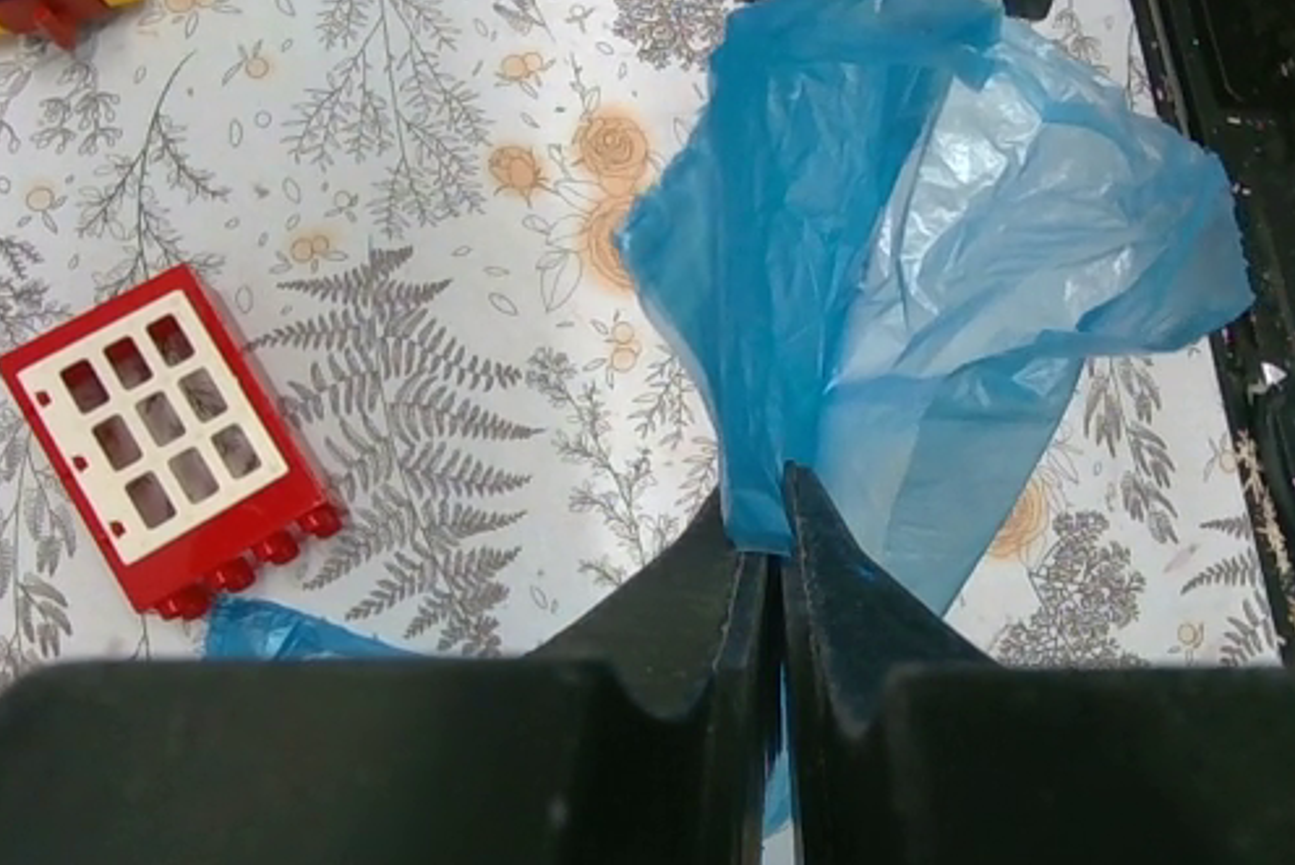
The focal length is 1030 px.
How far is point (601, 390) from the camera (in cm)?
38.4
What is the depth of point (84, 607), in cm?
33.7
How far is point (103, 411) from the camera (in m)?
0.322
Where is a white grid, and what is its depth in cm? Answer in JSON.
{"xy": [103, 482], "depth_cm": 31.7}
